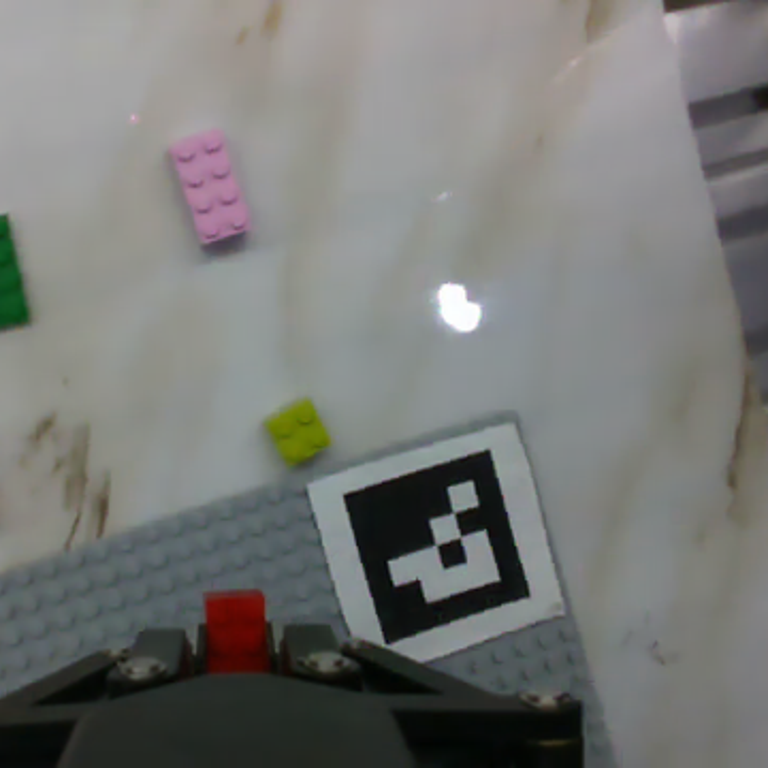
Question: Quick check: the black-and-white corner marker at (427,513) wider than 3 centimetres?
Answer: Yes.

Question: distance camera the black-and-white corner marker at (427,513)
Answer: 12.2 inches or so.

